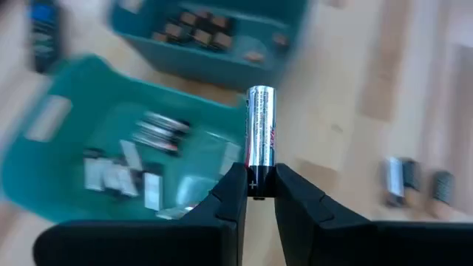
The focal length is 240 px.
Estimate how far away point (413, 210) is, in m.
0.236
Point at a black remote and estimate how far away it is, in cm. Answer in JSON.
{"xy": [45, 14], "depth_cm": 33.1}
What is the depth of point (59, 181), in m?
0.245
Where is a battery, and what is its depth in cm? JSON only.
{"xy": [261, 93], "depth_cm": 10.4}
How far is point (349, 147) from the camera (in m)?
0.261
